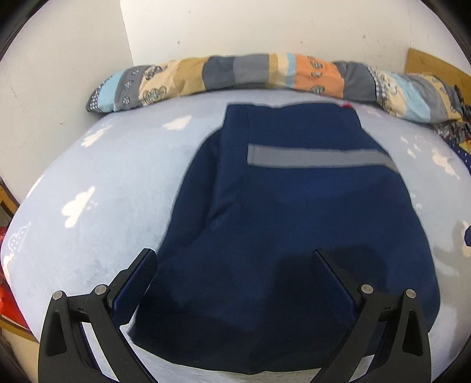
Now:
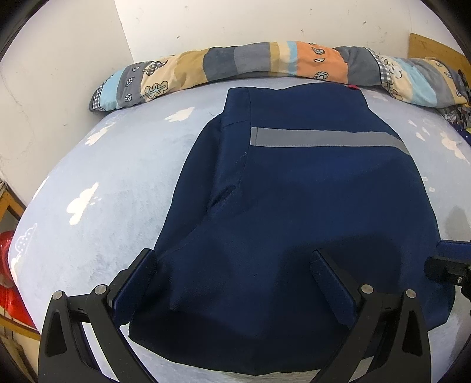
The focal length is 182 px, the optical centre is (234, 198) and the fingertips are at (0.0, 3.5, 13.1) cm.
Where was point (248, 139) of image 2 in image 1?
[246, 156]
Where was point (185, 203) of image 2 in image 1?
[184, 215]
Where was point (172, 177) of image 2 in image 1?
[169, 187]
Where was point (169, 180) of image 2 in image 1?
[166, 190]
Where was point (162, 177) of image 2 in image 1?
[160, 186]
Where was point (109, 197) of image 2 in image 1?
[106, 202]
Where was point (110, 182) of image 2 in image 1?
[107, 187]
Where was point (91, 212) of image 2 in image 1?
[87, 217]
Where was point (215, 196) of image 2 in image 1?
[214, 210]
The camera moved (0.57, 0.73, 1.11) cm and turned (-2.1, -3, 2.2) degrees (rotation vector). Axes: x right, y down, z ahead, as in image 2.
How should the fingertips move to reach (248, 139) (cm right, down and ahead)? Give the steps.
In image 1: (246, 156)
Lens distortion: too large to triangulate
Depth by eye: about 16.7 cm
Right of the camera: about 1.4 cm
Down from the camera: about -5.6 cm
Offset = (right, down, depth) - fingertips = (1.4, -5.6, 16.7) - (0.0, 3.5, 13.1) = (1.4, -9.1, 3.6) cm
Is that point where the fingertips would close? no
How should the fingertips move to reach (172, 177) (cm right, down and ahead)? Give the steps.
In image 1: (169, 187)
Lens distortion: small
With the camera's turn undone = (169, 187) rotated by (2.1, 3, -2.2) degrees = (179, 183)
Shift in x = 179 - 172 = 7 px, too small to triangulate
Depth by eye: about 23.7 cm
Right of the camera: about -8.4 cm
Down from the camera: about -2.8 cm
Offset = (right, down, depth) - fingertips = (-8.4, -2.8, 23.7) - (0.0, 3.5, 13.1) = (-8.4, -6.3, 10.6) cm
Is that point where the fingertips would close? no
